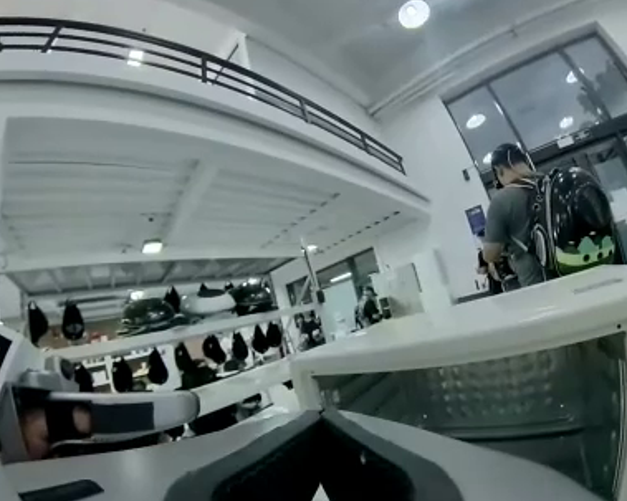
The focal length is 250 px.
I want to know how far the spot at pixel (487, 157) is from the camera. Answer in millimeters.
3645 mm.
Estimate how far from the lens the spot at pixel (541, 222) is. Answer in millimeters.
Looks like 865 mm.
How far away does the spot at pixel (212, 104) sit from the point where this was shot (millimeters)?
Maybe 1614 mm.
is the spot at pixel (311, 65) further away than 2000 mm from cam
yes
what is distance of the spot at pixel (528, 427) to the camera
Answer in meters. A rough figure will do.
Around 0.26 m.
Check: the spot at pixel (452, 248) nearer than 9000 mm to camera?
yes
